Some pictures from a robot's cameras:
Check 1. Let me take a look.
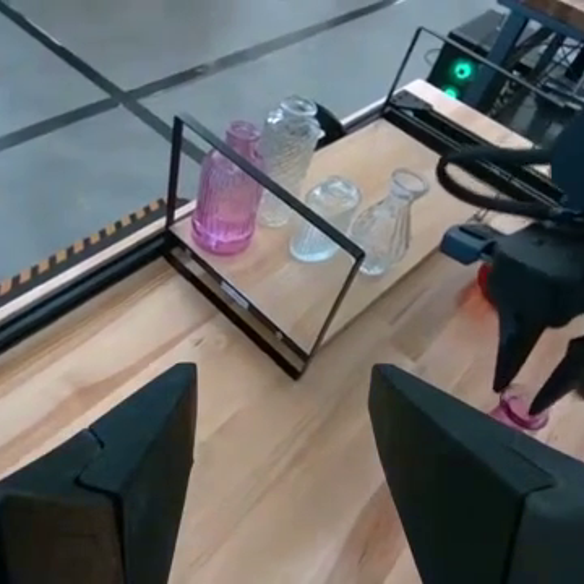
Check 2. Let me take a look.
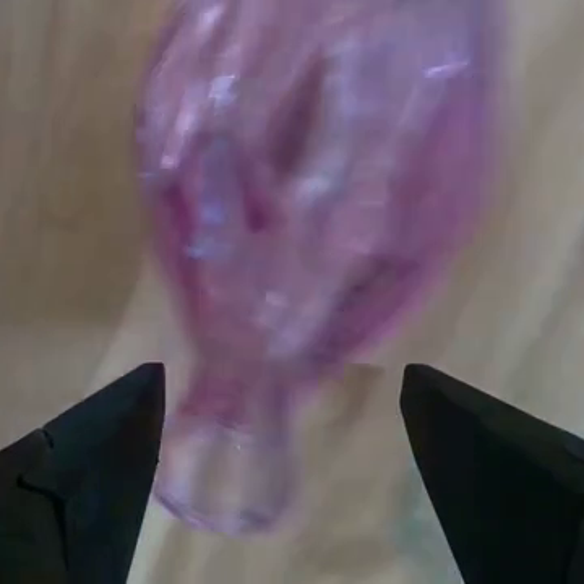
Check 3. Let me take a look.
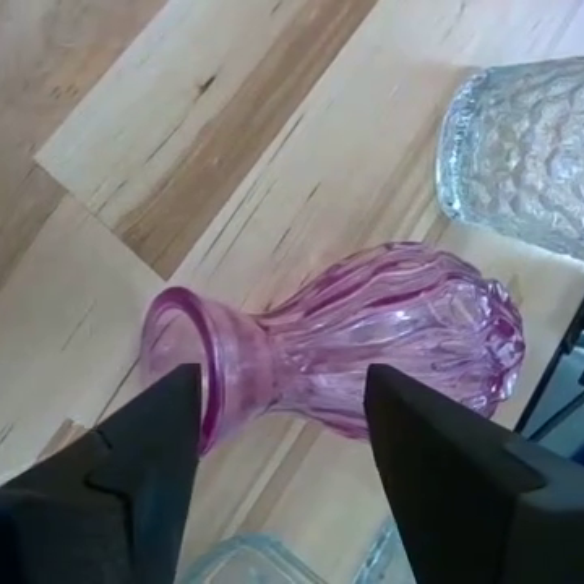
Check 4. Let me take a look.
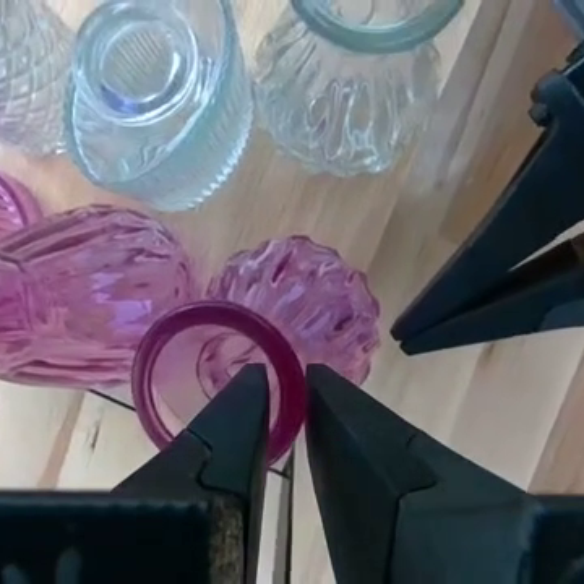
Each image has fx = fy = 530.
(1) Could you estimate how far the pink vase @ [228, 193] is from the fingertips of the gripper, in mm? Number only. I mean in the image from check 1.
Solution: 390
